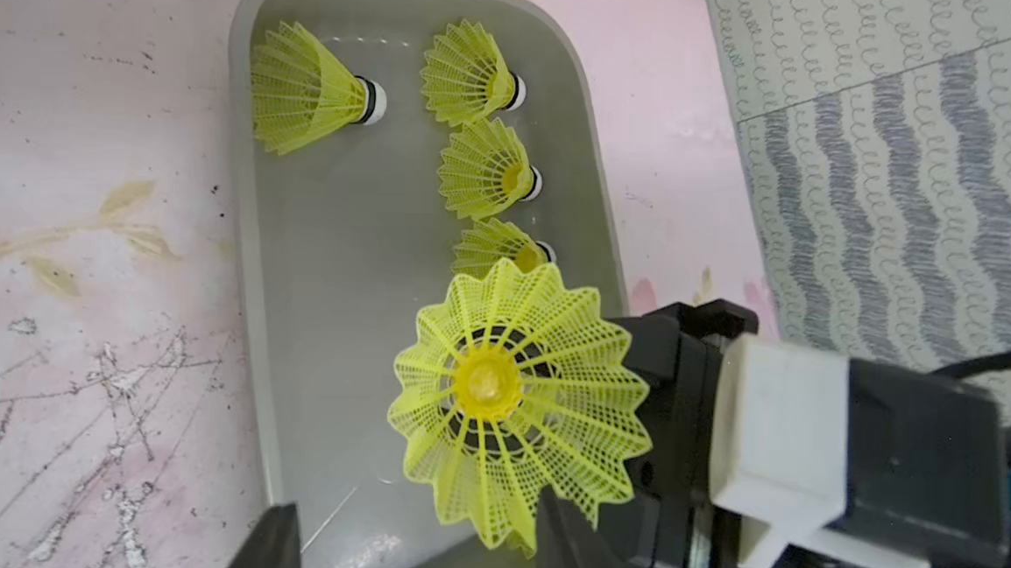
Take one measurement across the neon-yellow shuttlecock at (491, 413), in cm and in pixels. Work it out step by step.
True size ≈ 5.9 cm
Edges: (407, 441), (627, 370)
Apparent size = √((627 - 407)² + (441 - 370)²) = 231 px
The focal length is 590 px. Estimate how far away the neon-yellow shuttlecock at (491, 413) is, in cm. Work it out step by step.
Distance = focal length × true size / apparent size = 590 × 5.9 / 231 = 15.1 cm
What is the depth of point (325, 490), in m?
0.323
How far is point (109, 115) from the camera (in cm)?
29.6
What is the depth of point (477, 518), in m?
0.144
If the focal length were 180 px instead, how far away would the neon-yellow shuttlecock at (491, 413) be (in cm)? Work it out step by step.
Distance = focal length × true size / apparent size = 180 × 5.9 / 231 = 4.6 cm
